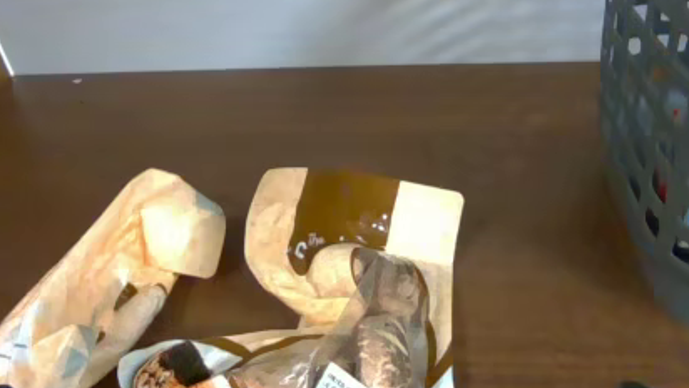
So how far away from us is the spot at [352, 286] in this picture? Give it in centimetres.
28.1
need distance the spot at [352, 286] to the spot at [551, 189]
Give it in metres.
0.198
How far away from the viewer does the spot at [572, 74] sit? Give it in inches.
22.0
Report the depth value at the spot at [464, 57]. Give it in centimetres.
60.2
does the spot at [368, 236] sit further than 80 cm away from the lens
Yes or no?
No.
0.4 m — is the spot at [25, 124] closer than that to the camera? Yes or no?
No.
